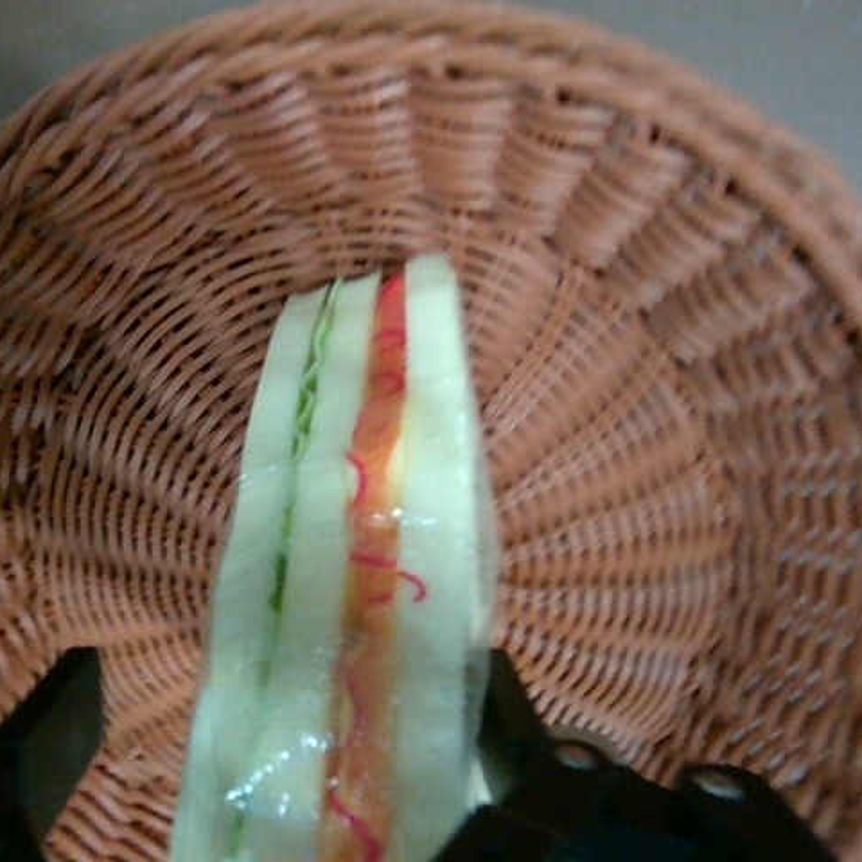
Input: Right or left: which way to slide the gripper toward the basket at pixel (0, 413)?
Output: left
Input: Tell me the along-axis distance from the gripper's tips to the basket at pixel (0, 413). Use centimeters. Digits only.
Output: 4.8
